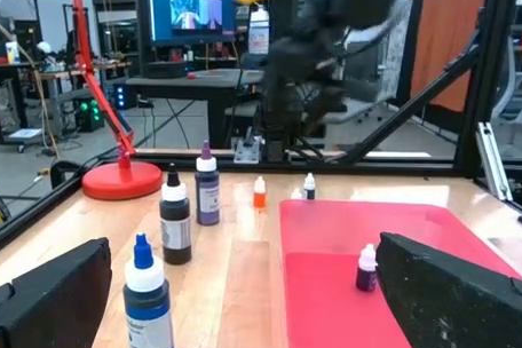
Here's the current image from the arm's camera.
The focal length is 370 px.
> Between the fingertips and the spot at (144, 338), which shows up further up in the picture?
the fingertips
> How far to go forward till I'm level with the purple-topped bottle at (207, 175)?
~39.0 centimetres
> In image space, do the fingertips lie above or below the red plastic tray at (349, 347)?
above
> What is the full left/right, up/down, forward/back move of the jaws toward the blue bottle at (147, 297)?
5.4 centimetres to the left, 11.5 centimetres down, 12.5 centimetres forward
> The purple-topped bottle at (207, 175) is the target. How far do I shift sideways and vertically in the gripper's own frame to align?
1.0 centimetres to the left, 11.5 centimetres down
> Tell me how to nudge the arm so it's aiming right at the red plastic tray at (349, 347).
11.4 centimetres to the right, 19.1 centimetres down
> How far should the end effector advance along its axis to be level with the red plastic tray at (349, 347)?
~15.6 centimetres
